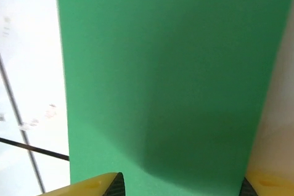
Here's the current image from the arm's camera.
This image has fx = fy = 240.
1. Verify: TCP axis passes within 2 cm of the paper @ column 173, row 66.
No.
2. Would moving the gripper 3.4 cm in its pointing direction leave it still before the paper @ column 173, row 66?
No.
